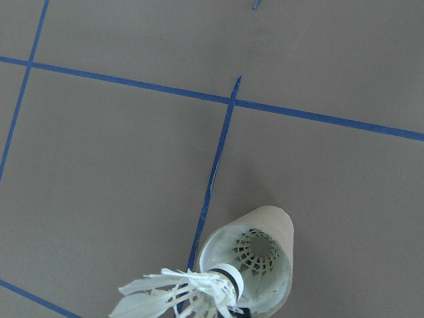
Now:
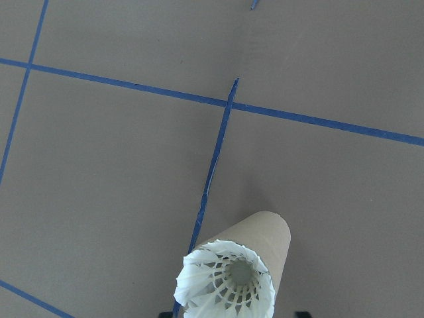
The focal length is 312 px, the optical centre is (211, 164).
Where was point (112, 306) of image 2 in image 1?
[116, 303]
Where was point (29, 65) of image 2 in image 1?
[30, 64]
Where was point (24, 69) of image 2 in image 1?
[25, 68]
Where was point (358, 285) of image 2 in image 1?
[360, 276]
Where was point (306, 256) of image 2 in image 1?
[309, 248]
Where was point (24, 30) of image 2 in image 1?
[24, 29]
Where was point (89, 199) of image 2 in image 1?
[91, 196]
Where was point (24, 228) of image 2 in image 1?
[24, 226]
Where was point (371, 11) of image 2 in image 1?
[369, 11]
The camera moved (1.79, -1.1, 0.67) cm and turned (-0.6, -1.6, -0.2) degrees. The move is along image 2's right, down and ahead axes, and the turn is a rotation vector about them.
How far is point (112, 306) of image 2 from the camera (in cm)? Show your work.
Match in image 1: (116, 303)
Lens distortion: small
Without the rotation = (116, 303) rotated by (0.6, 1.6, 0.2) degrees = (125, 298)
Parallax in x = 125 - 112 = 13 px
Pixels from centre = 125 - 211 = -86 px
Depth = (focal length × move right - pixels from centre × move ahead) / parallax = (312 × 1.79 - (-86) × 0.67) / 13 = (558.48 - (-57.62)) / 13 = 616.1 / 13 = 47.4 cm
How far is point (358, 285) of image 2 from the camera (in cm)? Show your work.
Match in image 1: (360, 276)
Lens distortion: small
Without the rotation = (360, 276) rotated by (0.6, 1.6, 0.2) degrees = (370, 274)
Parallax in x = 370 - 358 = 12 px
Pixels from centre = 370 - 211 = 159 px
Depth = (focal length × move right - pixels from centre × move ahead) / parallax = (312 × 1.79 - 159 × 0.67) / 12 = (558.48 - 106.53) / 12 = 451.95 / 12 = 37.7 cm
